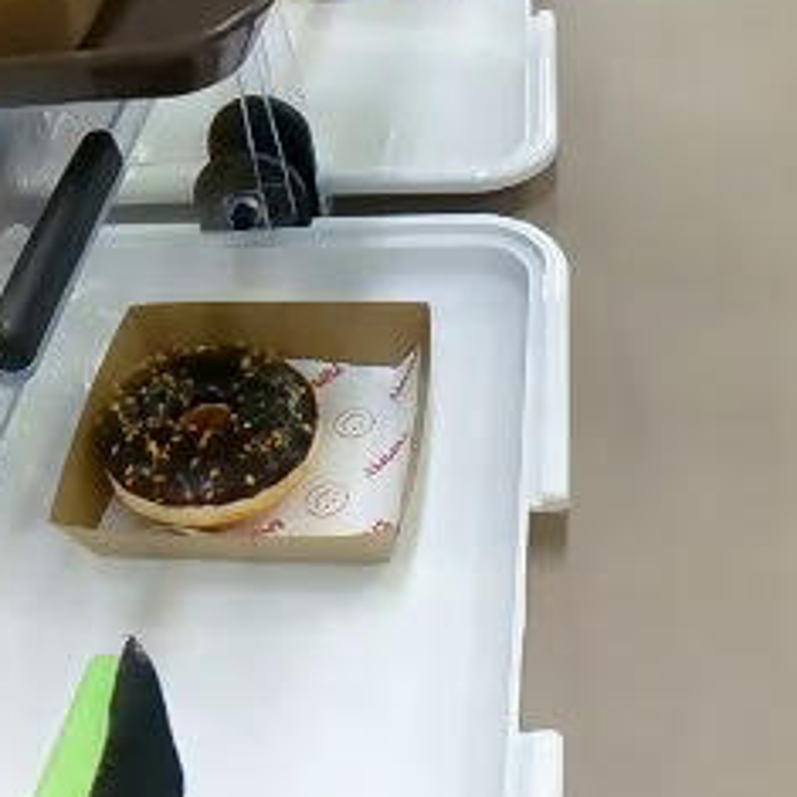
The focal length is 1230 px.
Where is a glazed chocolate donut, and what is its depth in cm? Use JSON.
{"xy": [205, 435], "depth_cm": 49.8}
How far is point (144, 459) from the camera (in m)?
0.490
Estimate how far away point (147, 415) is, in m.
0.505
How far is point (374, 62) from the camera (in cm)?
75.7
